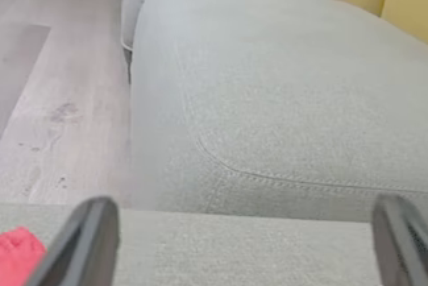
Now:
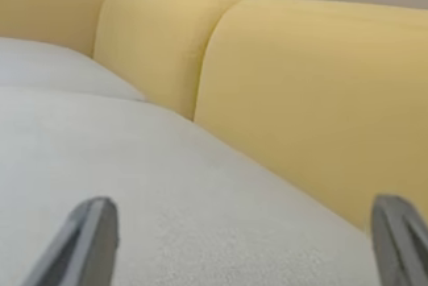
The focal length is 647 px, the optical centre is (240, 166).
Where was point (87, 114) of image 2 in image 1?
[282, 4]
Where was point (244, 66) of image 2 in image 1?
out of view
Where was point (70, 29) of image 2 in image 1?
out of view
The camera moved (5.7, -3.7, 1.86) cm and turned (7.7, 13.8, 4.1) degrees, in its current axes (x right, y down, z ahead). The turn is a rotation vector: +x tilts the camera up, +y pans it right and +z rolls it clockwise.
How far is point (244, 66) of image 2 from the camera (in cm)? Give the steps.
In image 1: out of view, so can't triangulate
Depth ~ 145.6 cm
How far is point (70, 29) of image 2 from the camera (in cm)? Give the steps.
In image 1: out of view, so can't triangulate
Depth ~ 265.9 cm
